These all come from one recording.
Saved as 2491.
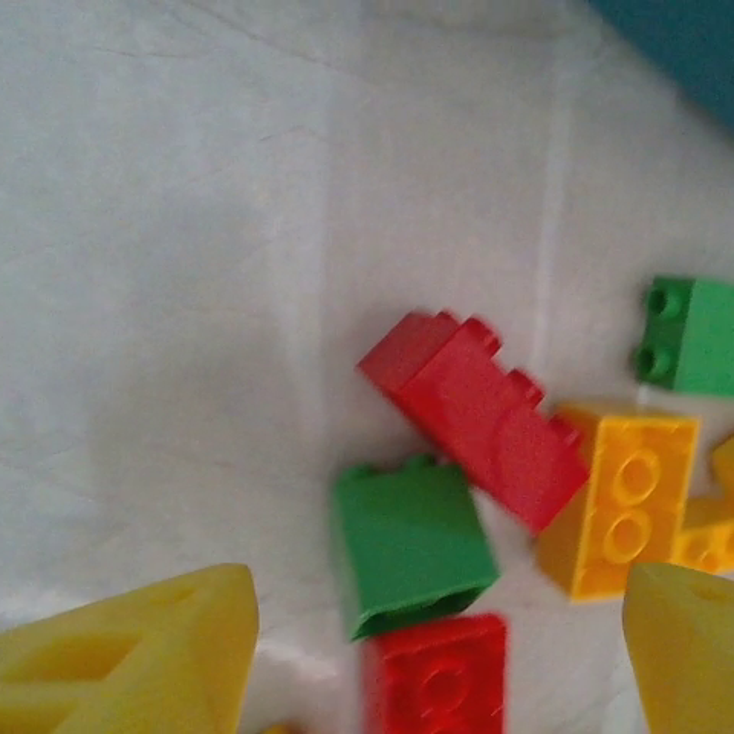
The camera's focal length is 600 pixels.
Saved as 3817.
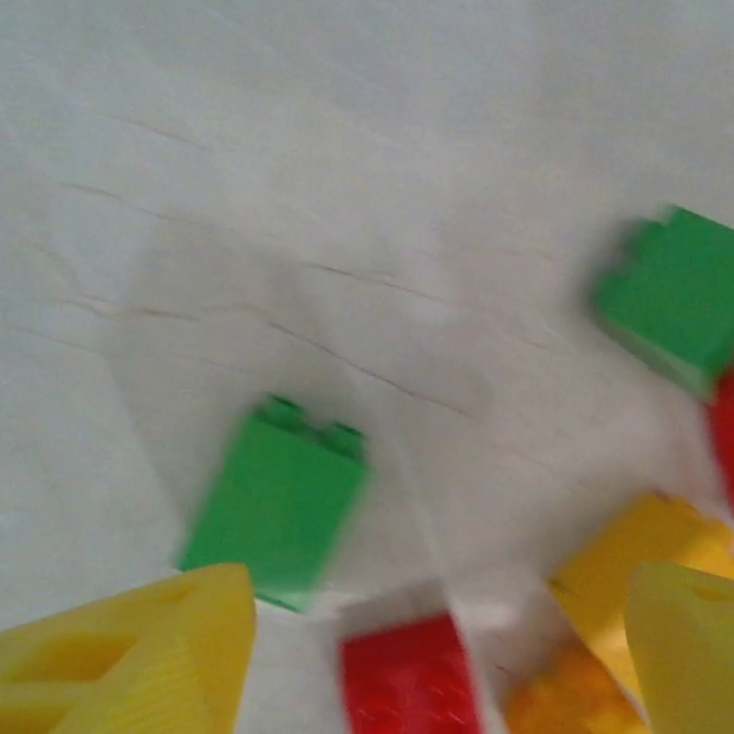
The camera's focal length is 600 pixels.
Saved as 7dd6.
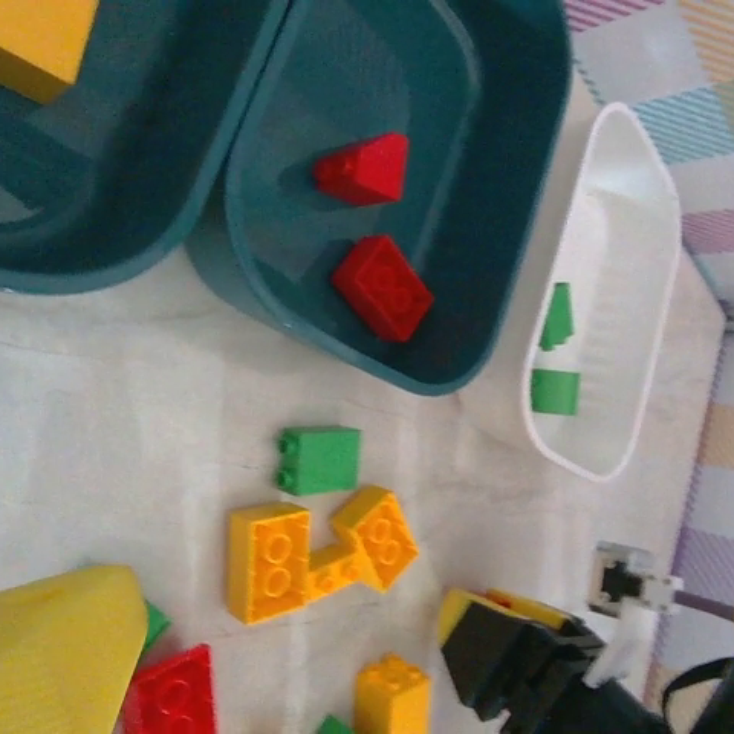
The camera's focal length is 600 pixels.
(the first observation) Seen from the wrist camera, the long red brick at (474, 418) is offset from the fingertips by 0.7 cm to the right.
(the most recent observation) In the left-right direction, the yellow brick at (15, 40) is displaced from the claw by 12.6 cm to the left.
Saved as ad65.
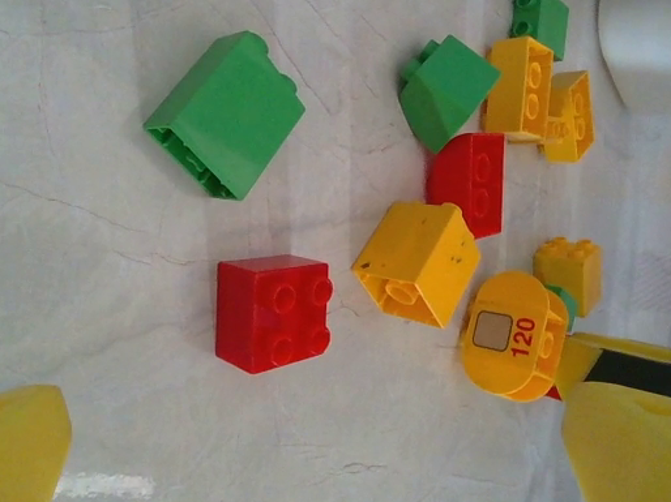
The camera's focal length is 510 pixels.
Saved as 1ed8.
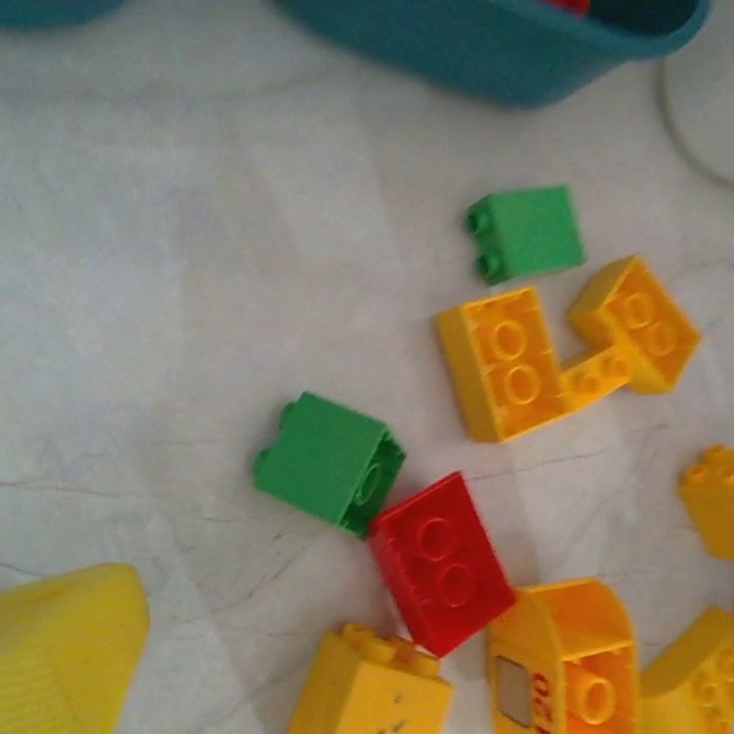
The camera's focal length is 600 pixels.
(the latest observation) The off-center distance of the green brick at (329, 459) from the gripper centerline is 3.0 cm to the left.
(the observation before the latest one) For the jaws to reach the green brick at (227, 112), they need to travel 2.4 cm to the left, 3.6 cm up and 7.4 cm forward.
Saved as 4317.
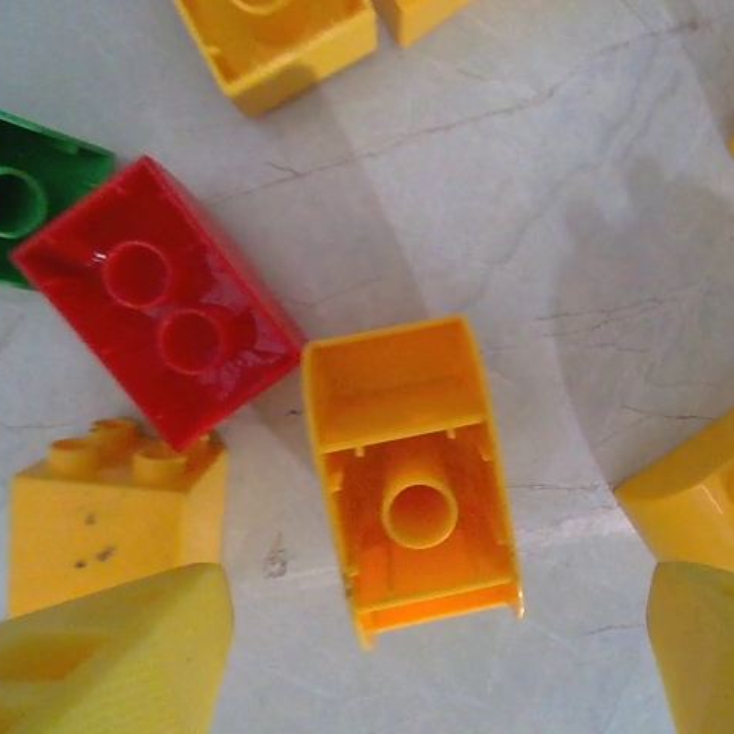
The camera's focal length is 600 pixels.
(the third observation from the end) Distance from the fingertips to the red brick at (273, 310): 6.1 cm.
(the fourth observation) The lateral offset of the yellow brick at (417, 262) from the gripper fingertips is 3.9 cm to the right.
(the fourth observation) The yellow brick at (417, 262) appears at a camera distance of 19.3 cm.
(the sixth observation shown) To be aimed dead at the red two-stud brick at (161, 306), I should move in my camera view up.
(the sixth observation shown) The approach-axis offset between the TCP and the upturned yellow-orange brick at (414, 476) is 1.8 cm.
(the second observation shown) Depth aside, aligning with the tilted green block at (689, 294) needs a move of 5.7 cm to the right and 2.8 cm up.
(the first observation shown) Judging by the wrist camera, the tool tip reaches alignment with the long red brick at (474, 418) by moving up.
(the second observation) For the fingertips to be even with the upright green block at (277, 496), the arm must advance 4.0 cm.
